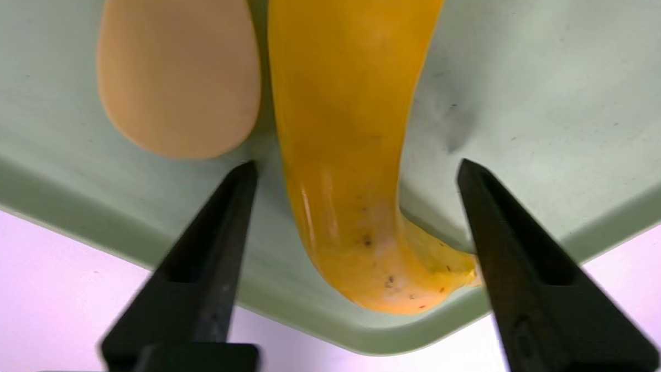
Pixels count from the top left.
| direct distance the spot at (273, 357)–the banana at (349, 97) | 18.6 cm. |
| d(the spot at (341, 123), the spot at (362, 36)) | 1.8 cm. |
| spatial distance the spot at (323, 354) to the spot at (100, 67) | 19.0 cm. |
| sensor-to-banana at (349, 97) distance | 7.2 cm. |
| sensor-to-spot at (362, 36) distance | 6.4 cm. |
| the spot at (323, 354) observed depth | 21.6 cm. |
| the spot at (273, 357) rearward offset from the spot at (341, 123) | 13.4 cm. |
